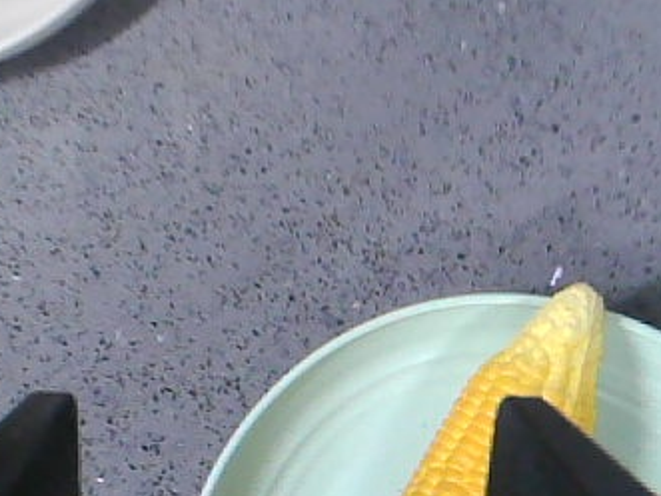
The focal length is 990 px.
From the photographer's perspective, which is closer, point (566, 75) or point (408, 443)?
point (408, 443)

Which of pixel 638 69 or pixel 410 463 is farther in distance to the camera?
pixel 638 69

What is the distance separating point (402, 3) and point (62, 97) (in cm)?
14.2

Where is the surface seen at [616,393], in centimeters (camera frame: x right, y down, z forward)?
(8.6, 4.4, 30.5)

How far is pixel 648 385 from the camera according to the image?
30.0cm

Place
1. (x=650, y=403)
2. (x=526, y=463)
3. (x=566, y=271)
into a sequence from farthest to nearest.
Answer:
(x=566, y=271) → (x=650, y=403) → (x=526, y=463)

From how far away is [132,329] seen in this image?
14.05 inches

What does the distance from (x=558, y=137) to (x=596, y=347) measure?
9.4 cm

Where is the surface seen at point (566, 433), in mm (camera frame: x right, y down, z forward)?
(25, 20, 108)

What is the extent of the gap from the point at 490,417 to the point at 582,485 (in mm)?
184

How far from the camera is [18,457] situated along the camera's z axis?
0.096 meters

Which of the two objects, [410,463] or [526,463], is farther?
[410,463]

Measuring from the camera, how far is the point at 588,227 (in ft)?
1.116

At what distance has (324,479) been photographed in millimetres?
317

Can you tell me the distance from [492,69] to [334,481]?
16.0 cm

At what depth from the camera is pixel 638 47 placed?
360mm

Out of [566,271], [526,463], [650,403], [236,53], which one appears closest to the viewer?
[526,463]

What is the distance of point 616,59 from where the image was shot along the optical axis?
35.9 cm

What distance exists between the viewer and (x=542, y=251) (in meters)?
0.340

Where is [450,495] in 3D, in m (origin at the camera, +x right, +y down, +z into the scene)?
(0.032, 0.067, 0.272)

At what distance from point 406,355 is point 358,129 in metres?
0.095

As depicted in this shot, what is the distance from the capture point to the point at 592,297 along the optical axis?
293 mm

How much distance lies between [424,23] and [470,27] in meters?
0.018
